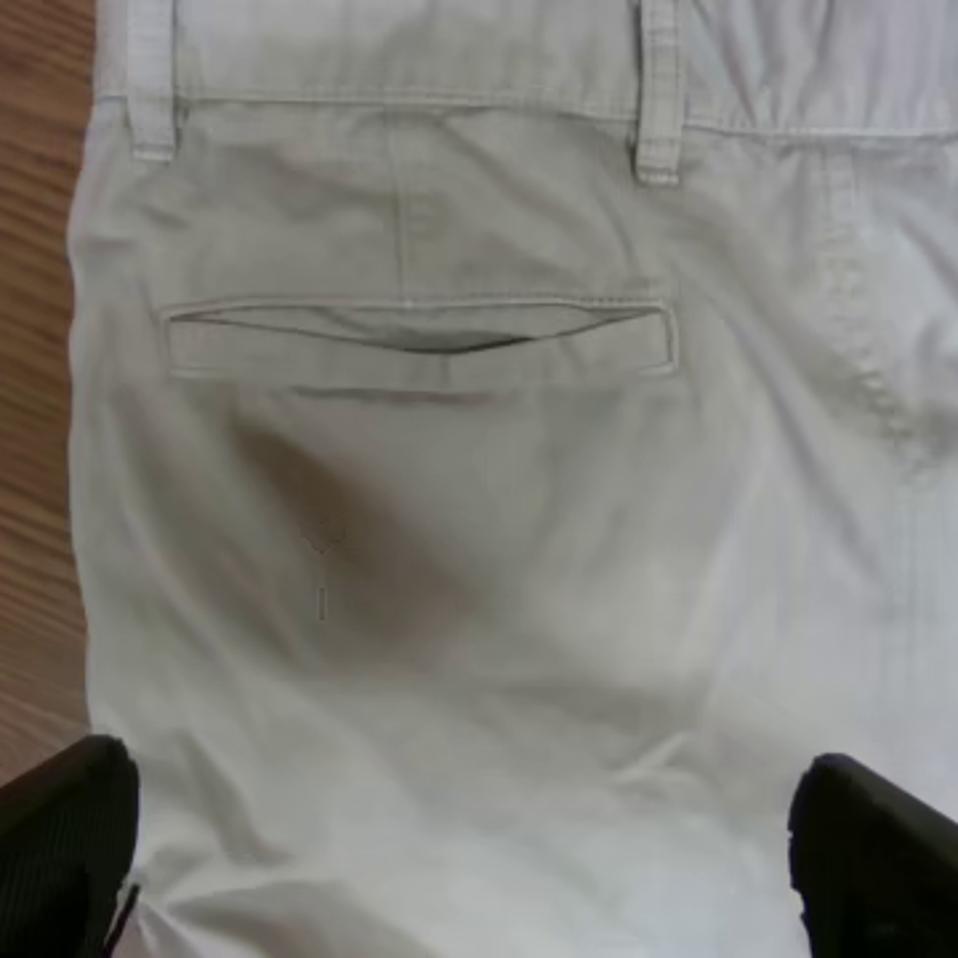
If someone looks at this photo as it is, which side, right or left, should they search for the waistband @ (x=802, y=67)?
right

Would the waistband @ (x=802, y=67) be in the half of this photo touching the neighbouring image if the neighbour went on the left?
no

